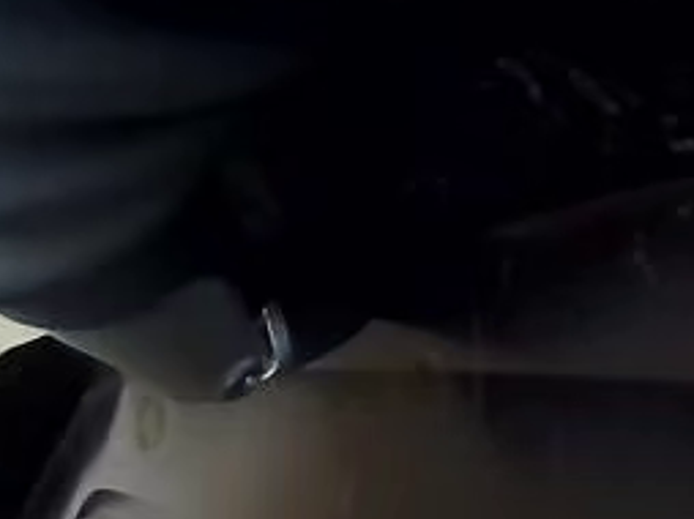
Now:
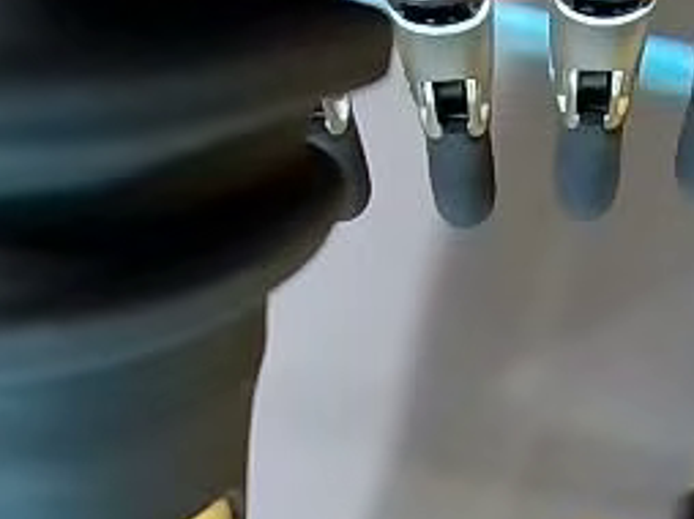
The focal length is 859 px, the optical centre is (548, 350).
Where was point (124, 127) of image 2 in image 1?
on the gripper
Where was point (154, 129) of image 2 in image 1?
on the gripper
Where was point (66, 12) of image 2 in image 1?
on the gripper
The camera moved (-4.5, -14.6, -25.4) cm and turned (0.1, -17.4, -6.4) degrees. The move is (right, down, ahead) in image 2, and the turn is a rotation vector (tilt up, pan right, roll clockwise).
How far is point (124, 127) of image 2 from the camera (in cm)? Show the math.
Same point in image 1: it moves with the camera, so can't triangulate
Depth: about 6.0 cm
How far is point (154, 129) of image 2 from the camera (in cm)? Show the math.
Same point in image 1: it moves with the camera, so can't triangulate
Depth: about 6.2 cm
